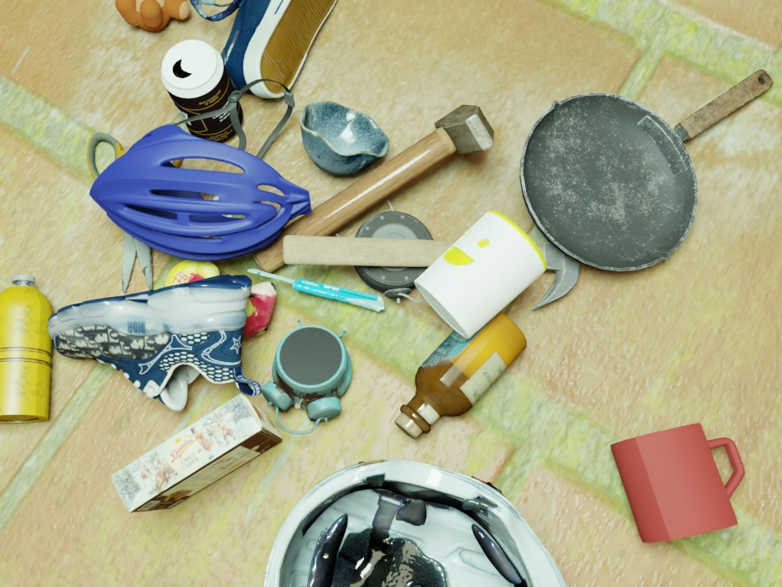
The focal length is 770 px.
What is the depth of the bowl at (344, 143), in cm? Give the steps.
Endpoints: (302, 140), (388, 140)
True size ≈ 10.1 cm
Size in pixels = 388 − 302 = 86 px
Depth = focal length × true size ÷ size in pixels = 770 × 10.1 ÷ 86 = 90.4 cm
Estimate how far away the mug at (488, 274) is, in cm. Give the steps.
Endpoints: (436, 314), (525, 232)
True size ≈ 12.1 cm
Size in pixels = √((525 − 436)² + (314 − 232)²) = 121 px
Depth = focal length × true size ÷ size in pixels = 770 × 12.1 ÷ 121 = 77.0 cm
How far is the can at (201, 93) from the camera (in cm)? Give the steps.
Endpoints: (178, 43), (227, 140)
True size ≈ 12.8 cm
Size in pixels = √((227 − 178)² + (140 − 43)²) = 109 px
Depth = focal length × true size ÷ size in pixels = 770 × 12.8 ÷ 109 = 90.4 cm
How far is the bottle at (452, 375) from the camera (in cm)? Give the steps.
Endpoints: (510, 318), (404, 432)
True size ≈ 16.2 cm
Size in pixels = √((510 − 404)² + (432 − 318)²) = 156 px
Depth = focal length × true size ÷ size in pixels = 770 × 16.2 ÷ 156 = 80.0 cm
